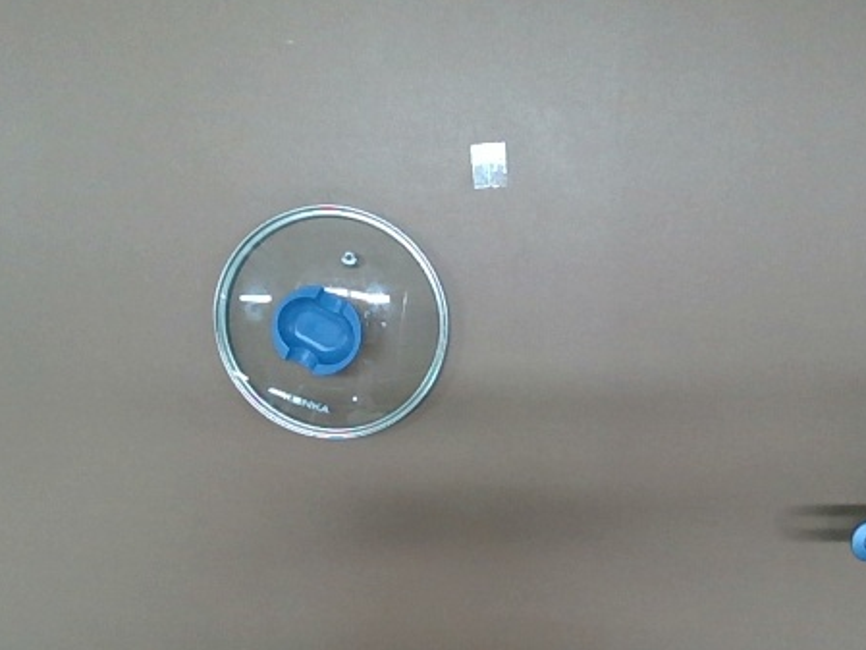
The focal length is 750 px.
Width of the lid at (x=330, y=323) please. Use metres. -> Probably around 0.171 metres.
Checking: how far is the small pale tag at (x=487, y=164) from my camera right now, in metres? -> The camera is 0.527 metres from the small pale tag at (x=487, y=164).
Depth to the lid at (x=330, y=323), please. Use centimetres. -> I'd say 50.0 centimetres.
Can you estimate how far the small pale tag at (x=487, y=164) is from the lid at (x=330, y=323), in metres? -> The distance is about 0.158 metres.
